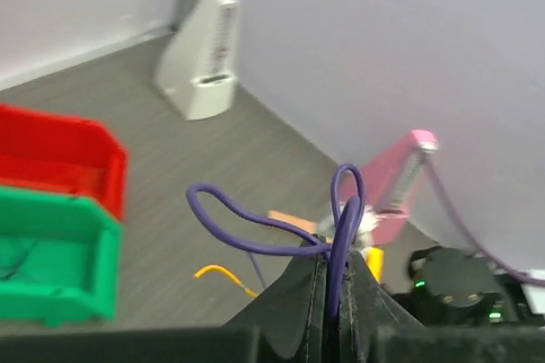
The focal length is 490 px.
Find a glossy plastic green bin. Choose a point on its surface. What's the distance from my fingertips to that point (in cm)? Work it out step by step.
Where the fingertips would meet: at (333, 254), depth ≈ 14.9 cm
Glossy plastic green bin: at (12, 284), depth ≈ 44.8 cm
Ahead = object depth − fingertip depth = 44.8 − 14.9 = 29.9 cm
Right of the fingertips ≈ -30.4 cm
Down from the fingertips ≈ 6.6 cm
Total distance = √(ahead² + right² + down²) = √(29.9² + (-30.4)² + 6.6²) = 43.1 cm
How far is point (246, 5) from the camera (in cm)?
87.7
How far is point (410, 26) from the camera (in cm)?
76.6
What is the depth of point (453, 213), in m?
0.891
